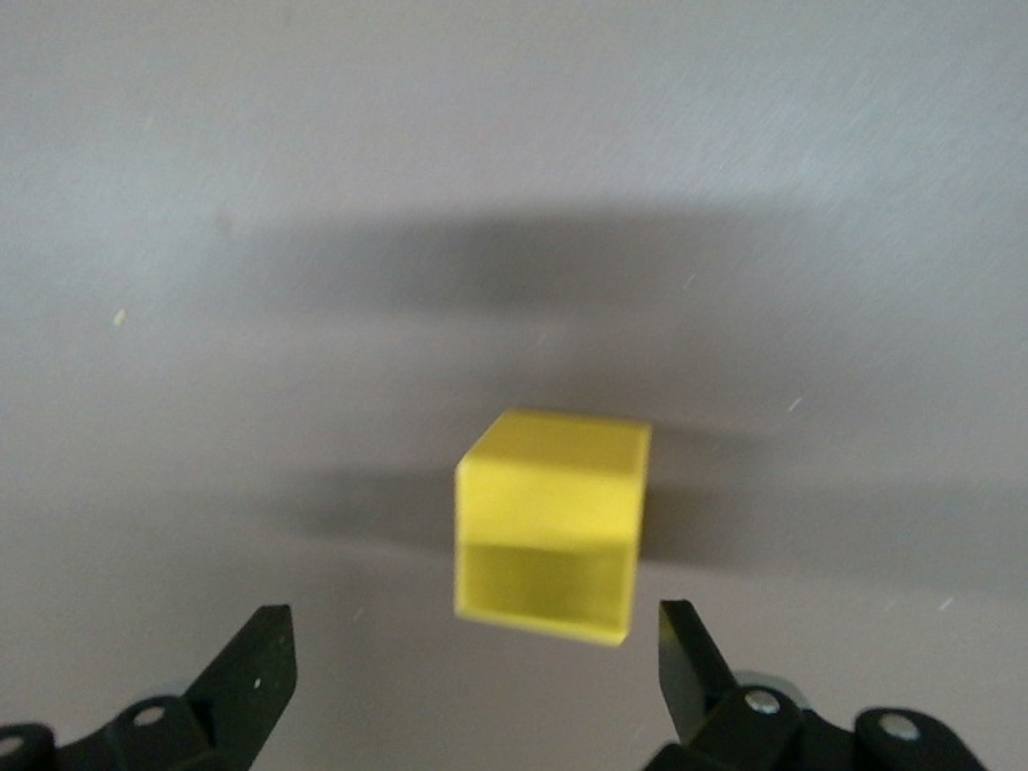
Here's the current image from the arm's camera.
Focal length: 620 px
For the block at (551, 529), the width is 0.052 m.
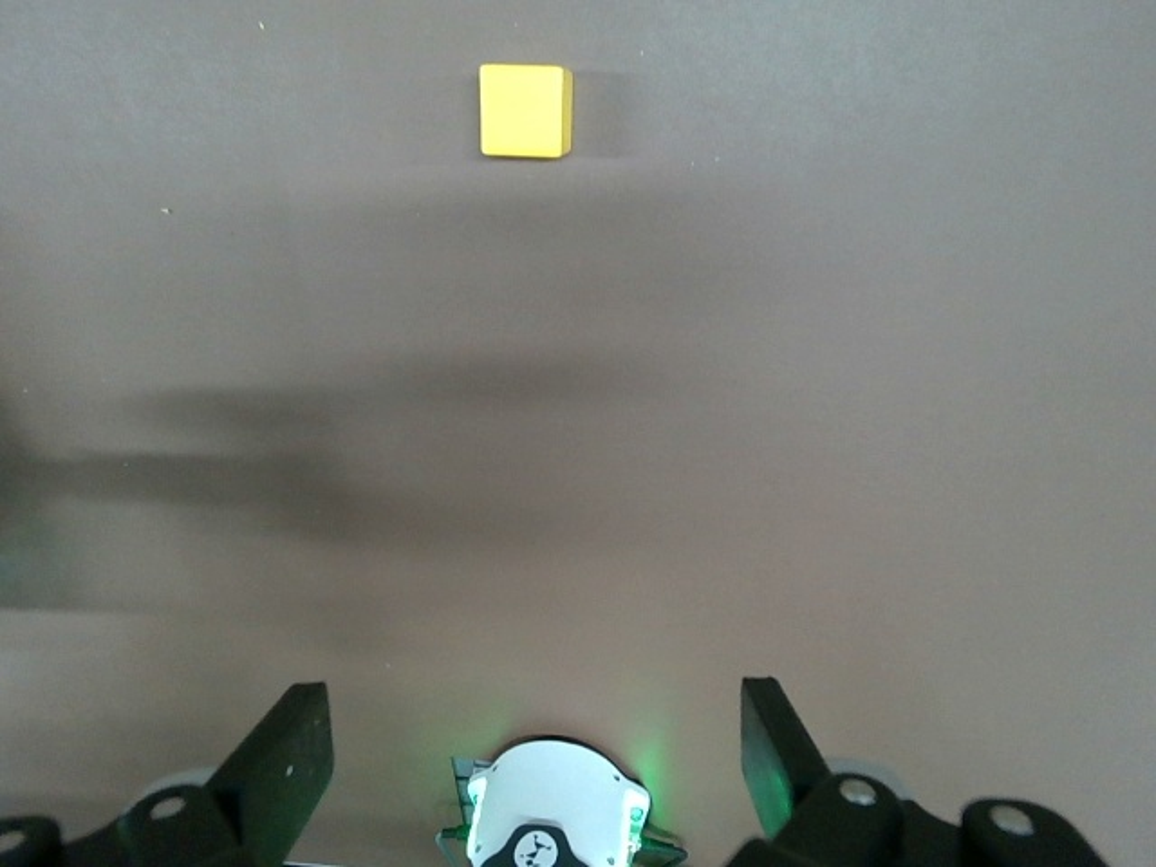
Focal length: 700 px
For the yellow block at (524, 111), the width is 0.056 m.
